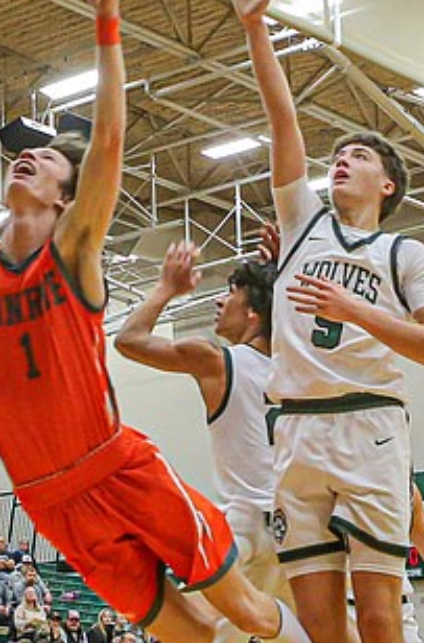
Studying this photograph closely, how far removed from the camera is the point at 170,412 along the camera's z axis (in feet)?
102

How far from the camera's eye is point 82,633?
21.1 metres

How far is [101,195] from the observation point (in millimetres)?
4330

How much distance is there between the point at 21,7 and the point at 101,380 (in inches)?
673

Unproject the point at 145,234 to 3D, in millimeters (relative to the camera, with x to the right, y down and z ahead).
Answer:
(-1124, -1458, 26734)

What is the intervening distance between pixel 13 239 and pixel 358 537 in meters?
1.44

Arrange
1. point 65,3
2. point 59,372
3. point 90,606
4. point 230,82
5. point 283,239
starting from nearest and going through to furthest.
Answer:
point 59,372 → point 283,239 → point 65,3 → point 230,82 → point 90,606

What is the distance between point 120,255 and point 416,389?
5.61 m

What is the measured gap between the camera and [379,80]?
74.5 ft

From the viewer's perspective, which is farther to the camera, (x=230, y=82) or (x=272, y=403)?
(x=230, y=82)

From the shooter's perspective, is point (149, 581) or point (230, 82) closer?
point (149, 581)

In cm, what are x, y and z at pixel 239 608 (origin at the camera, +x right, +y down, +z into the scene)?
(8, 82, 460)

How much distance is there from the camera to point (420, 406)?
90.4 ft

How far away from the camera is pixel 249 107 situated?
23357mm

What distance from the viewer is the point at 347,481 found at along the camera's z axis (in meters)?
5.04

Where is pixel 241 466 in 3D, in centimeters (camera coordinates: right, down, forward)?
(11, 53, 591)

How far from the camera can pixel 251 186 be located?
1094 inches

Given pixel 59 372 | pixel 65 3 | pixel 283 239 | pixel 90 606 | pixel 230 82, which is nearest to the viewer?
pixel 59 372

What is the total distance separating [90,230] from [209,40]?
17.2 m

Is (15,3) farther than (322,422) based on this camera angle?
Yes

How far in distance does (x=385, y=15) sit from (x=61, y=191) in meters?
11.1

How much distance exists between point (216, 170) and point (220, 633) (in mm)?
21691

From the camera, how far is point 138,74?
2271 centimetres
